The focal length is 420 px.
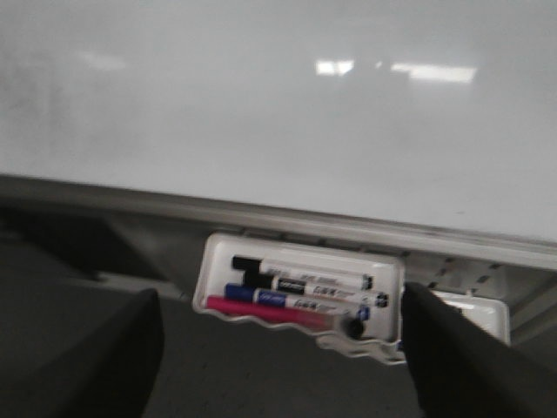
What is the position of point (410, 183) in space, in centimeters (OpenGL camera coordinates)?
(8.1, 1.1, -26.9)

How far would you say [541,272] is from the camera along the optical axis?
272mm

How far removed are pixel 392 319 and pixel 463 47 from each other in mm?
265

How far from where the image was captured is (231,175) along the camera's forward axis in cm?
29.1

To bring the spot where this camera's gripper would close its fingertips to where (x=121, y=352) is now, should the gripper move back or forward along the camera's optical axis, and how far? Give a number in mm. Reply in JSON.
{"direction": "back", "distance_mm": 30}

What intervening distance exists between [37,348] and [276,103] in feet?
3.75

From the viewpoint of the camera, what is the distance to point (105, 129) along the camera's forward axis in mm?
297

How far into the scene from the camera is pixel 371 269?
0.42m

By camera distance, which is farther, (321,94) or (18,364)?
(18,364)

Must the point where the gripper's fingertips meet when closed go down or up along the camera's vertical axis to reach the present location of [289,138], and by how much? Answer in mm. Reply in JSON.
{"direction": "up", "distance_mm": 72}

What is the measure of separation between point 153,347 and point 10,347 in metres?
1.28

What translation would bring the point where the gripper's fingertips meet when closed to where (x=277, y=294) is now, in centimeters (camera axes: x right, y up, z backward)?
(-0.5, -6.1, -30.2)

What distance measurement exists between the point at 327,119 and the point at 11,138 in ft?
0.76

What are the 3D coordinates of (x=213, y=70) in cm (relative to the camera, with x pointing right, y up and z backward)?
(-4.3, 8.1, -26.7)

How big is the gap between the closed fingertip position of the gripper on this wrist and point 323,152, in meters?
0.17

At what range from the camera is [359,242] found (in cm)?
28.7

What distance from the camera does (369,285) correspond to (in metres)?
0.42

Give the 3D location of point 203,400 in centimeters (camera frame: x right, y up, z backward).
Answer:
(-18.5, -47.0, -100.9)

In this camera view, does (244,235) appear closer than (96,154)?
No

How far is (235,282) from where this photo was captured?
17.40 inches

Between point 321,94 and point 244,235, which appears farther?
point 244,235

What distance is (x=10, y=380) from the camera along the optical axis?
1082mm

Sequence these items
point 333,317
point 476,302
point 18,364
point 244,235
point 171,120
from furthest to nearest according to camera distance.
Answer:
1. point 18,364
2. point 476,302
3. point 244,235
4. point 333,317
5. point 171,120

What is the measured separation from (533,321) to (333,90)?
0.39m

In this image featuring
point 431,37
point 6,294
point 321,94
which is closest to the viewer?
point 431,37

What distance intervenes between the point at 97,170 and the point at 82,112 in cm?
4.1

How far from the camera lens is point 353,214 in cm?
28.4
